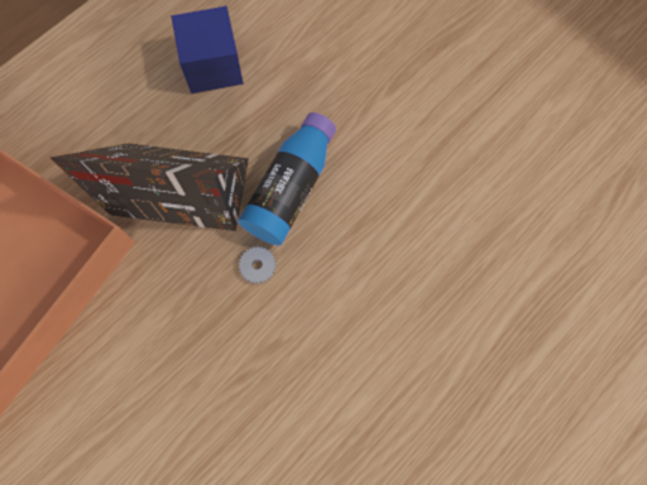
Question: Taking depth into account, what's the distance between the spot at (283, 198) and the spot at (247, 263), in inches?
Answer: approximately 2.6 inches

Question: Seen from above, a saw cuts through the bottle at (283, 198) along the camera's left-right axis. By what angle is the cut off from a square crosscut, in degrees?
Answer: approximately 22 deg

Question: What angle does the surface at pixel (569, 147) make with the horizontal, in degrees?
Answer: approximately 0 deg

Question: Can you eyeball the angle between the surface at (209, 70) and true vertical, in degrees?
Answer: approximately 0 deg

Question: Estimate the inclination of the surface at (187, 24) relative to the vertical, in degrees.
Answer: approximately 90 deg

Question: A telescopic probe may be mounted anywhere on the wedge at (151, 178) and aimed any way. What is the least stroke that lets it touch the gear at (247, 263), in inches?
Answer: approximately 0.9 inches

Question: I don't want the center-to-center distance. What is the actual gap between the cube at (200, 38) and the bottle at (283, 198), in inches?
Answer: approximately 3.0 inches

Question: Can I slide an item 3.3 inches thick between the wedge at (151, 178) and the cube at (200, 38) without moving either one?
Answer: no

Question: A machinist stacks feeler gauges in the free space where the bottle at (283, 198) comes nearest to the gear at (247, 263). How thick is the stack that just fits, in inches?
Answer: approximately 0.3 inches

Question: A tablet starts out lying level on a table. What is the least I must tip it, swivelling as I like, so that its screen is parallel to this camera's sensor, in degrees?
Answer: approximately 16 deg

